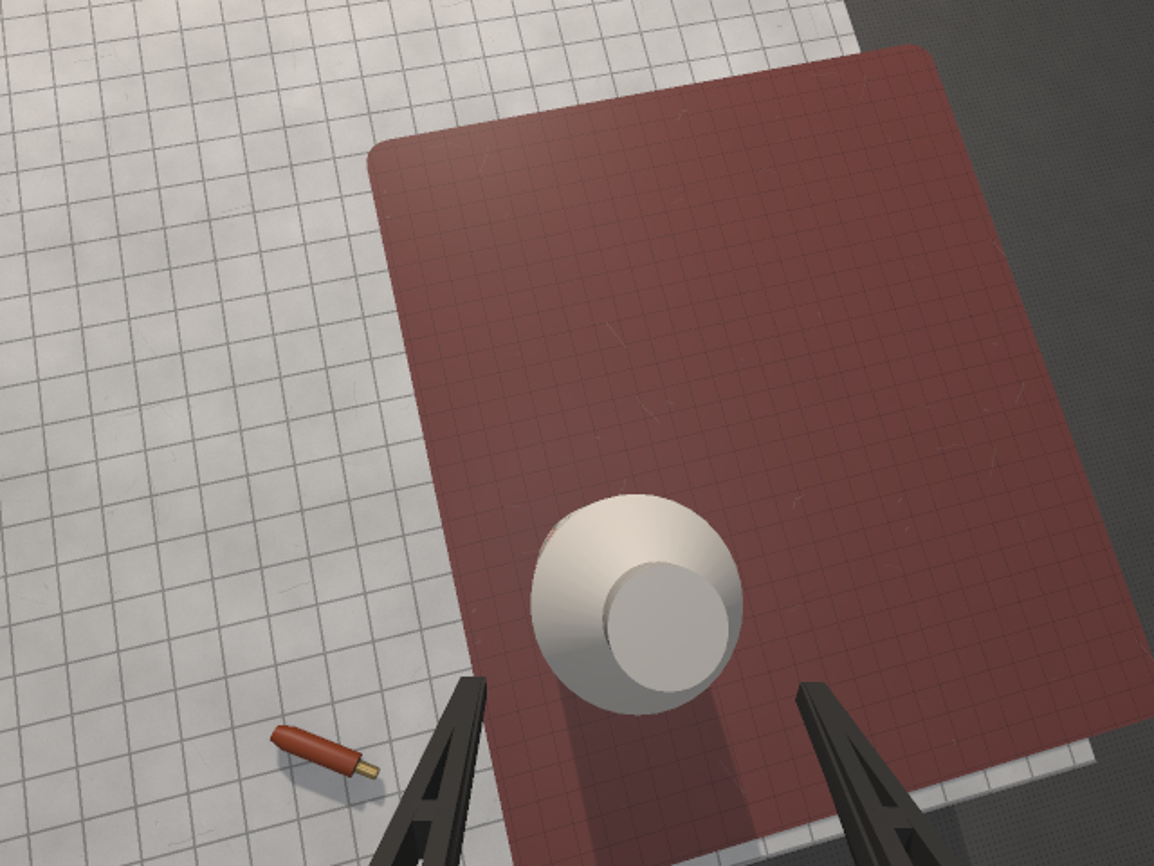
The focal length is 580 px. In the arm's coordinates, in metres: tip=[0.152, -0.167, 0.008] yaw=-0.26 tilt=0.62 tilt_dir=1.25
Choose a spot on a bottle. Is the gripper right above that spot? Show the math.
Bottle: at (644, 610)
Going straight down, the gripper lands at: (627, 662)
Gap right in the picture ~ 0.004 m
Gap up in the picture ~ 0.012 m
Picture right, in the arm's axes = (cos(yaw), sin(yaw)) = (cos(-0.26), sin(-0.26)) = (0.966, -0.257)
Picture up, in the arm's axes = (-sin(yaw), cos(yaw)) = (0.257, 0.966)
Move = gap right * picture right + gap up * picture up = 0.004 * (0.966, -0.257) + 0.012 * (0.257, 0.966) = (0.007, 0.011) m
New position = tip + move = (0.152, -0.167) + (0.007, 0.011) = (0.159, -0.156) m
Distance to move = sqrt(0.007**2 + 0.011**2) = 0.013 m
Lined up (within 0.02 m)? 0.013 < 0.02, so yes
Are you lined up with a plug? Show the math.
Plug: at (321, 751)
Going straight down, the gripper lands at: (627, 662)
Gap right in the picture ~ -0.122 m
Gap up in the picture ~ -0.074 m
Picture right, in the arm's axes = (cos(yaw), sin(yaw)) = (cos(-0.26), sin(-0.26)) = (0.966, -0.257)
Picture up, in the arm's axes = (-sin(yaw), cos(yaw)) = (0.257, 0.966)
Move = gap right * picture right + gap up * picture up = -0.122 * (0.966, -0.257) + (-0.074) * (0.257, 0.966) = (-0.137, -0.040) m
New position = tip + move = (0.152, -0.167) + (-0.137, -0.040) = (0.015, -0.207) m
Distance to move = sqrt((-0.137)**2 + (-0.040)**2) = 0.143 m
Lined up (within 0.02 m)? 0.143 >= 0.02, so no
